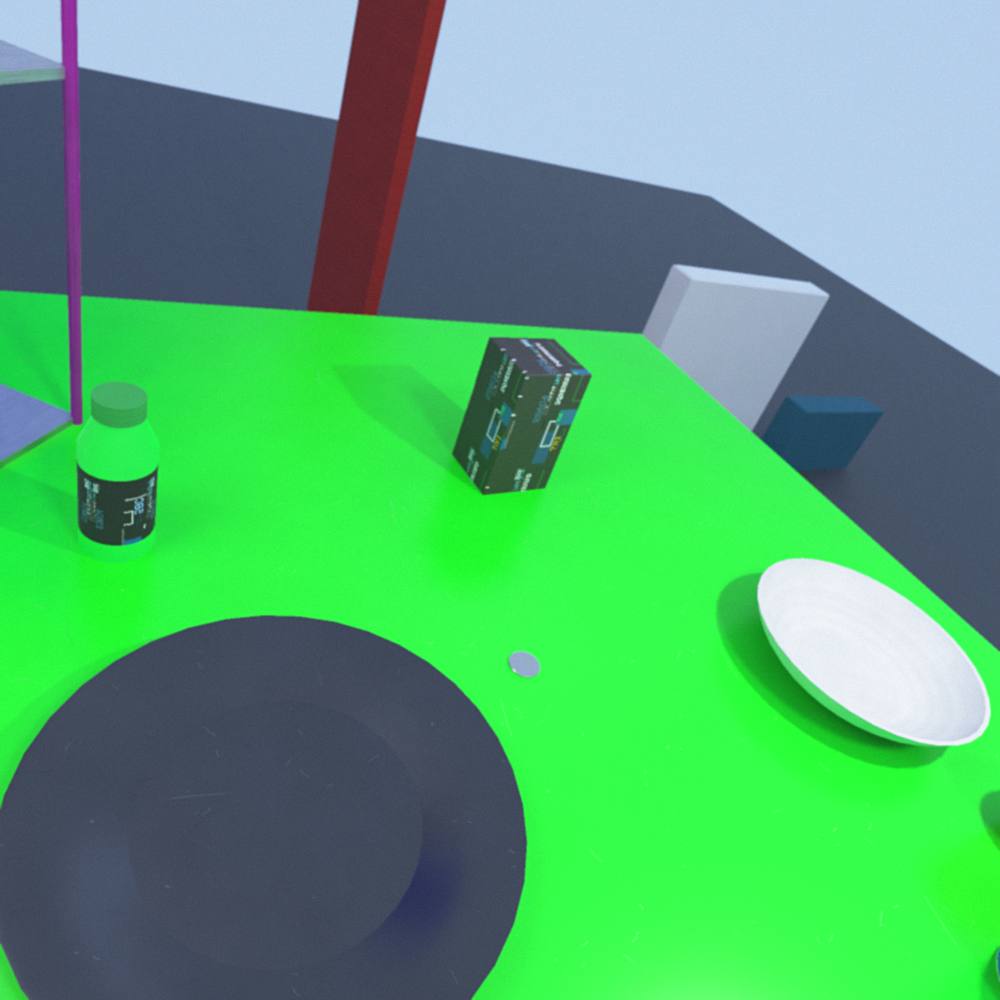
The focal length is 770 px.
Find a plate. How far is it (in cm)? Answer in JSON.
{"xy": [262, 825], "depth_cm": 39.0}
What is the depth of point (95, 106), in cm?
335.6
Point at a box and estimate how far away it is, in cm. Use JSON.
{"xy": [519, 414], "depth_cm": 63.8}
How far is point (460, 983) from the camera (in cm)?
34.7
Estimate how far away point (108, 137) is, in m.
3.105
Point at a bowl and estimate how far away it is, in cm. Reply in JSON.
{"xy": [871, 654], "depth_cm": 66.1}
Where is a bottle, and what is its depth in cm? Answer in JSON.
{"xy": [117, 475], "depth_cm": 46.0}
